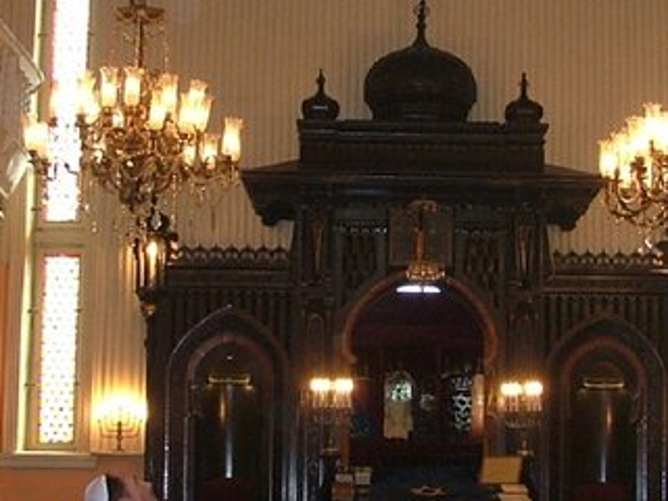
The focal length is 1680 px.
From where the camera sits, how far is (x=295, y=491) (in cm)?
1804

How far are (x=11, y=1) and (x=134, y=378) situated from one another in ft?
15.5

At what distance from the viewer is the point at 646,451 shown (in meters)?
18.4

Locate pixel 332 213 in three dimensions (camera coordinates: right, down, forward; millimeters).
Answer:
(-10, -403, 18552)

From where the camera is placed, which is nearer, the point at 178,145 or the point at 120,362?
the point at 178,145

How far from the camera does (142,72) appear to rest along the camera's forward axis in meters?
13.3

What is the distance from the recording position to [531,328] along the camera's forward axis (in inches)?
723

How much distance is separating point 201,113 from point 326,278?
5044 mm

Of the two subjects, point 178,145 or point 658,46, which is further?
point 658,46

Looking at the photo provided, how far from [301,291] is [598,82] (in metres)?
4.51

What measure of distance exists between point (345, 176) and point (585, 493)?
14.3 ft

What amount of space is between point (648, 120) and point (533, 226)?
5089mm

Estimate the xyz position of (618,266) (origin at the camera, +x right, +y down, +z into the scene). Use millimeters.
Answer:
(3207, 177, 18787)

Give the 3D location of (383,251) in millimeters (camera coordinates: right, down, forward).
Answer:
(541, 11, 18482)

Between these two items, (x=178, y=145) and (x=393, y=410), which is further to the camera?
(x=393, y=410)

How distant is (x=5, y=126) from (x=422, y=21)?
487 centimetres

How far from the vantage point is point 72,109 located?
44.5ft

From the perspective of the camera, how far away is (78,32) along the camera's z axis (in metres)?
20.4

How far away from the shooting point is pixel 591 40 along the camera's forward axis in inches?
787

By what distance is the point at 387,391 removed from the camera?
19182 millimetres

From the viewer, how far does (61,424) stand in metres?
19.7
